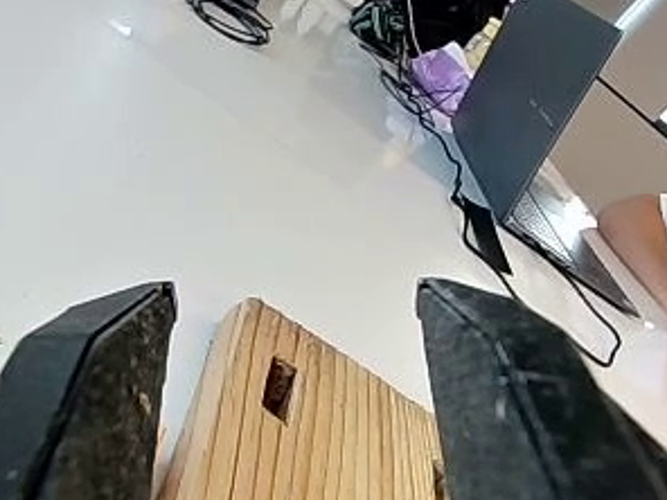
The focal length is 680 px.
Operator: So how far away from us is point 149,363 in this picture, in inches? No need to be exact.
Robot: Its depth is about 4in.
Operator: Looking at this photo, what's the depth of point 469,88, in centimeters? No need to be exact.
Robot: Roughly 102cm.
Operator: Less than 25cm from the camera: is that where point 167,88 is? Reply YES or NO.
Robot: NO
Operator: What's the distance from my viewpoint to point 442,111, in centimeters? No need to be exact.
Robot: It's about 110cm away.
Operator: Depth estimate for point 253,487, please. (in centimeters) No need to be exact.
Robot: It's 22cm away.
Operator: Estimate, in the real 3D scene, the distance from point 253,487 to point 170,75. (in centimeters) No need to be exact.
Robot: 36cm or so.
